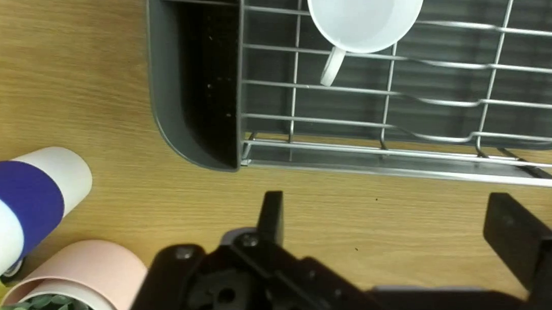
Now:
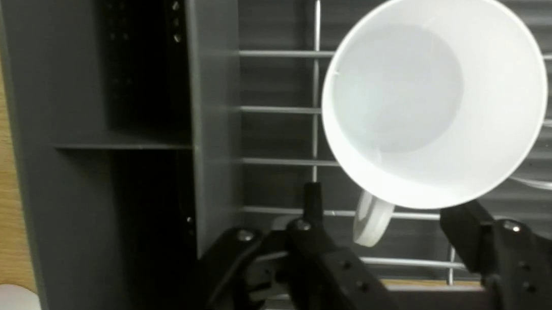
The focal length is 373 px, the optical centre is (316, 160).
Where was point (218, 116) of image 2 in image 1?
out of view
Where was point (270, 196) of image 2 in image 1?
[265, 74]
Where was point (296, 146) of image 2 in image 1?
[285, 37]
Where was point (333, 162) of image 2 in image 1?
[309, 49]
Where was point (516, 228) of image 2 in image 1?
on the gripper
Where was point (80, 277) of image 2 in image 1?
[165, 82]
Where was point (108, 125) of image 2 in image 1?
out of view
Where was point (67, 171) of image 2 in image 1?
[163, 15]
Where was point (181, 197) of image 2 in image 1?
[204, 69]
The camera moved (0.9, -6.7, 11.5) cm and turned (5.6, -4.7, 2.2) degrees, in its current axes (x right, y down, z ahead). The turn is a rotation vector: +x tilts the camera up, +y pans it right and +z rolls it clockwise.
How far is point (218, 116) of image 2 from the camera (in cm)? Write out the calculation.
In image 1: out of view, so can't triangulate
Depth by eye ≈ 14.3 cm
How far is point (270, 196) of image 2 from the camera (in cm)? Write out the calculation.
In image 1: (265, 74)
Lens distortion: small
Corrected for the turn = (265, 74) rotated by (-5.6, 4.7, -2.2) degrees = (294, 114)
Shift in y = 114 - 196 = -82 px
Pixels from centre = 114 - 160 = -46 px
Depth = (focal length · move down - pixels from centre · move ahead) / shift = (373 · (-6.7) - (-46) · 11.5) / (-82) = (-2499.1 - (-529)) / (-82) = -1970.1 / (-82) = 24.0 cm
